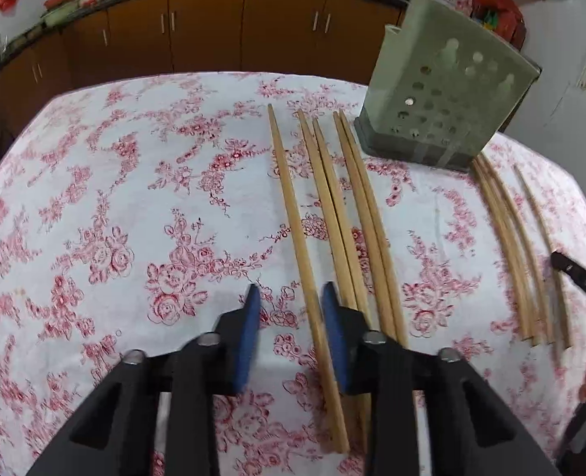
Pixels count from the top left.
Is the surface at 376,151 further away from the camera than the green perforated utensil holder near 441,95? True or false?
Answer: true
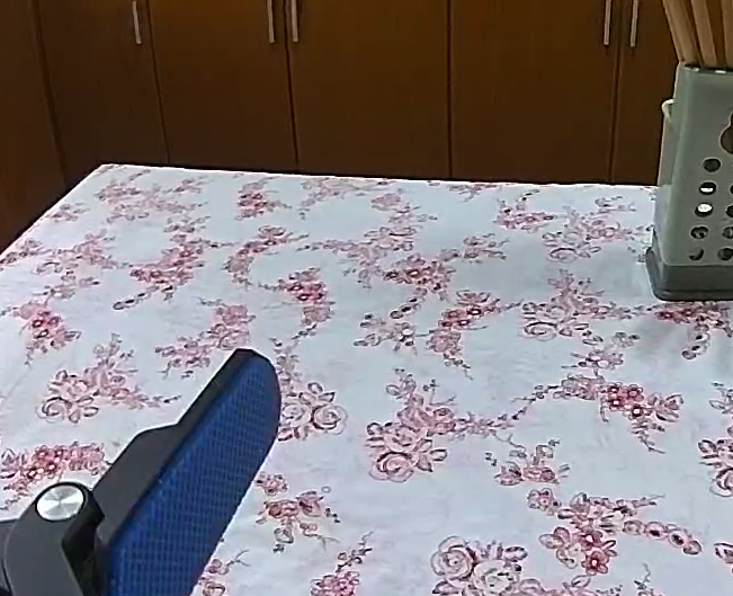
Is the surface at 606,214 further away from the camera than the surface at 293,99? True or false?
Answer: false
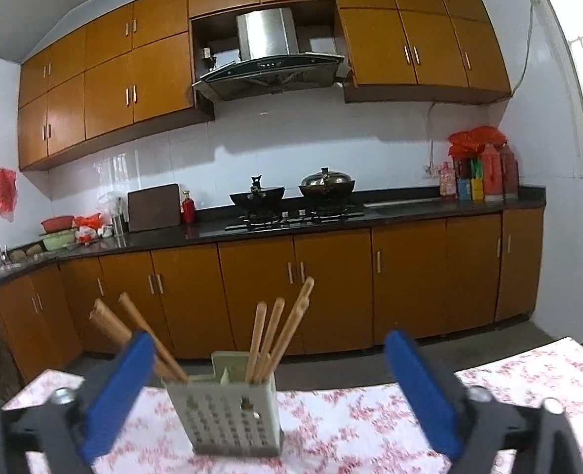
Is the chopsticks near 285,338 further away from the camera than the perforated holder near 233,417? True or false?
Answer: false
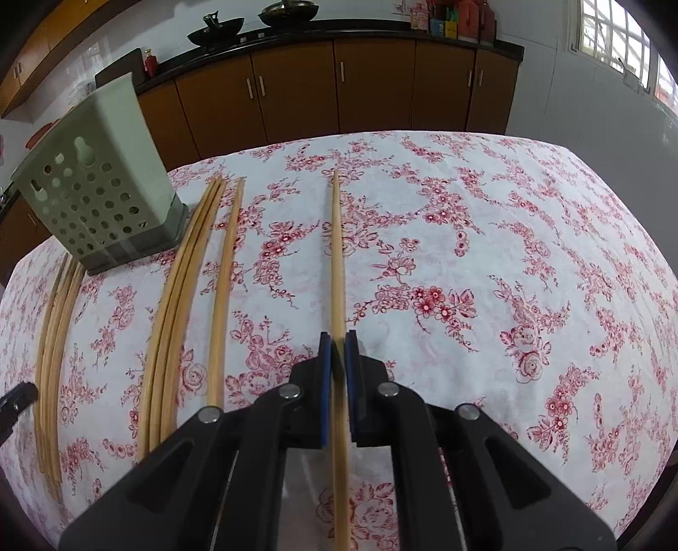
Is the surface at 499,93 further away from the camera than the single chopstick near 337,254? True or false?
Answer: true
